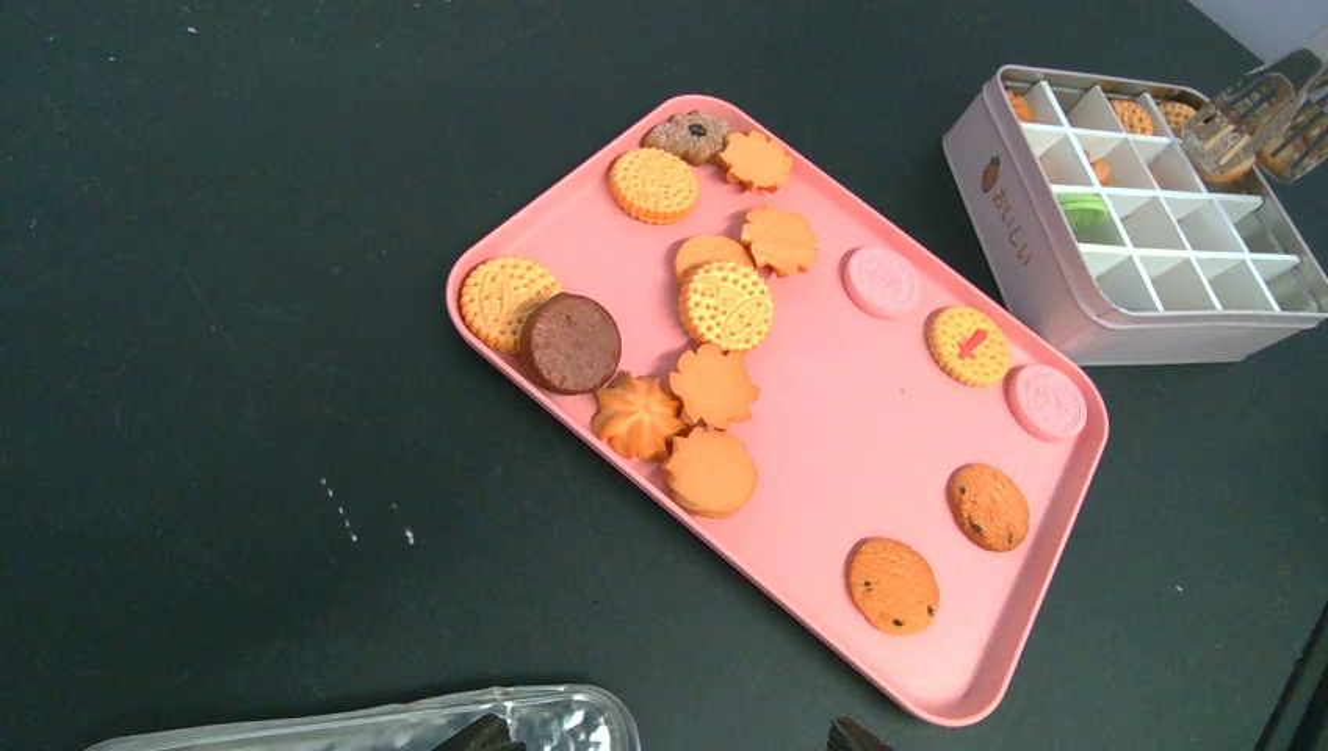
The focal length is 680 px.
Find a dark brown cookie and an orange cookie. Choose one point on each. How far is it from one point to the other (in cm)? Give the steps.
Dark brown cookie: pixel (569, 332), depth ~ 29.2 cm
Orange cookie: pixel (707, 468), depth ~ 29.1 cm
Difference across the image ~ 8.3 cm
Depth difference = 29.2 - 29.1 = 0.1 cm
Total distance = sqrt(difference across the image**2 + depth difference**2) = sqrt(8.3**2 + 0.1**2) = 8.3 cm
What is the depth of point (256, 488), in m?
0.261
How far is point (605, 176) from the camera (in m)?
0.366
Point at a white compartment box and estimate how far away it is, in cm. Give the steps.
Position in the image: (1178, 274)
Edges: (1024, 67), (1210, 360)
Span in the image = sqrt((1210 - 1024)**2 + (360 - 67)**2) = 347 px
Actual span ~ 21.5 cm
Distance = focal length * actual span / span in the image = 680 * 21.5 / 347 = 42.1 cm
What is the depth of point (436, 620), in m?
0.256
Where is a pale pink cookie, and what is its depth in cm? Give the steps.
Position in the image: (1048, 407)
Edges: (1016, 372), (1077, 433)
Span in the image = sqrt((1077 - 1016)**2 + (433 - 372)**2) = 86 px
Actual span ~ 4.5 cm
Distance = focal length * actual span / span in the image = 680 * 4.5 / 86 = 35.6 cm
